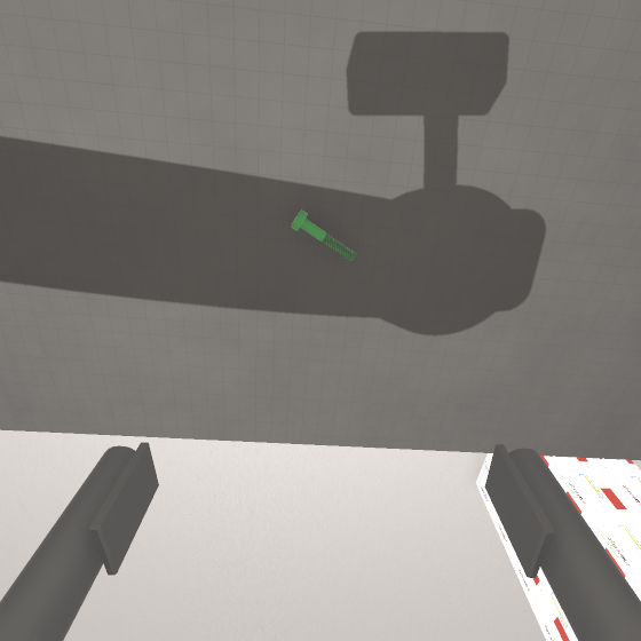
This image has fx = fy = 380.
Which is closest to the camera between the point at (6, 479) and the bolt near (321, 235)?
The bolt near (321, 235).
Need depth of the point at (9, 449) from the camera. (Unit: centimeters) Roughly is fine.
Its depth is about 144 cm.
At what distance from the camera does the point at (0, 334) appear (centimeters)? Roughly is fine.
33 cm, roughly.
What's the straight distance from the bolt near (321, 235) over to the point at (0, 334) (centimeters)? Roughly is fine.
Roughly 29 cm in a straight line.
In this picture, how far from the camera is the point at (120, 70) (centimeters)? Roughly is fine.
Somewhere near 25 cm.
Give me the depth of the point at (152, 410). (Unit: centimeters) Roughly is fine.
38 cm from the camera.
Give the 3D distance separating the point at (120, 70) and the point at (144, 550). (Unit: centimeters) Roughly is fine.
204 cm
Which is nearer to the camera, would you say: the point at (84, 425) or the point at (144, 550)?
The point at (84, 425) is nearer.
